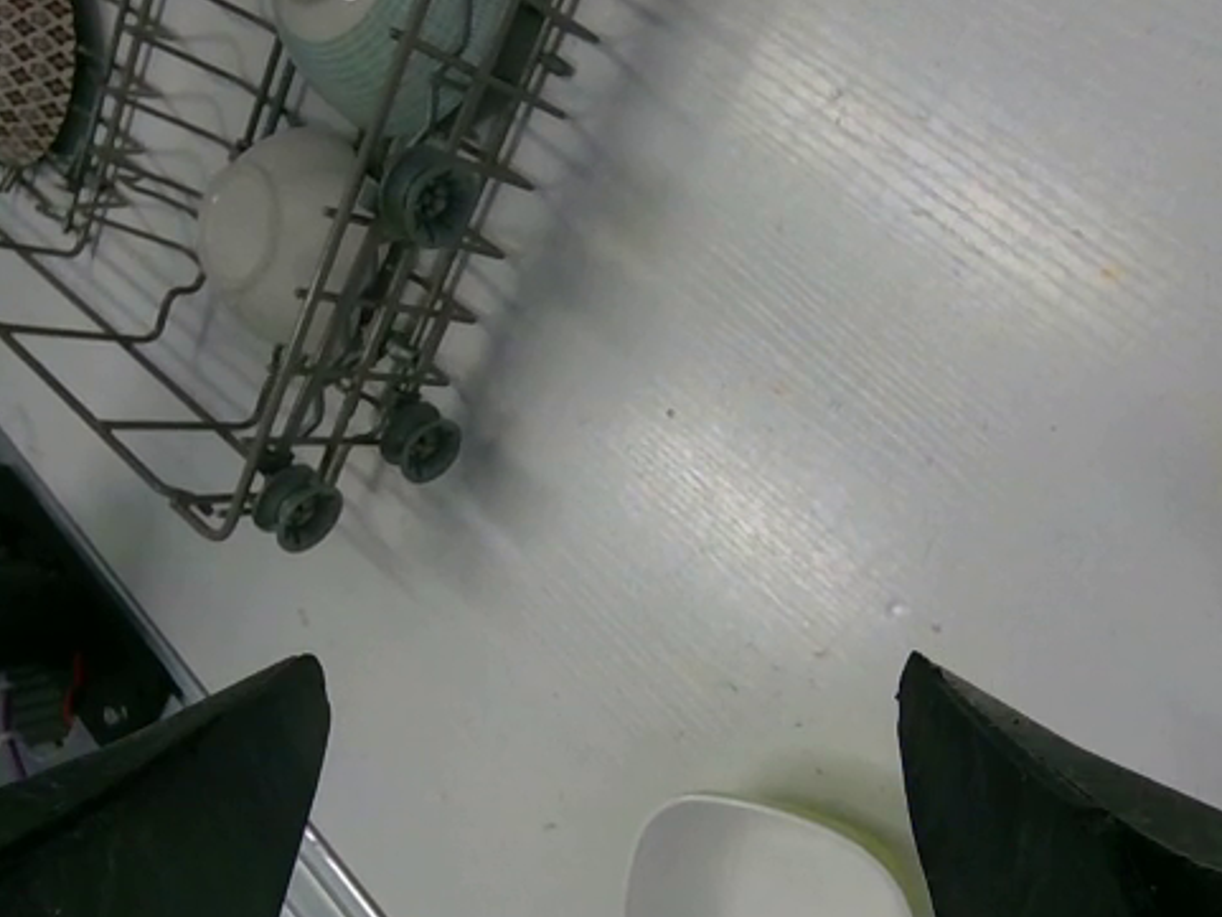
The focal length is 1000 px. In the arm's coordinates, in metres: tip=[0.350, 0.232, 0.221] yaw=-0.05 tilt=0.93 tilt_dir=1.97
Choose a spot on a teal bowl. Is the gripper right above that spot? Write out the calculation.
Teal bowl: pixel (336, 3)
Spot straight below the gripper: (956, 575)
Error right in the picture ≈ -0.205 m
Error up in the picture ≈ 0.204 m
Picture right, in the arm's axes = (cos(yaw), sin(yaw)) = (cos(-0.05), sin(-0.05)) = (0.999, -0.050)
Picture up, in the arm's axes = (-sin(yaw), cos(yaw)) = (0.050, 0.999)
Move = error right * picture right + error up * picture up = -0.205 * (0.999, -0.050) + 0.204 * (0.050, 0.999) = (-0.195, 0.214) m
Target = tip + move = (0.350, 0.232) + (-0.195, 0.214) = (0.155, 0.446) m
Distance to move = sqrt((-0.195)^2 + 0.214^2) = 0.290 m
Lined up (within 0.02 m)? 0.290 >= 0.02, so no
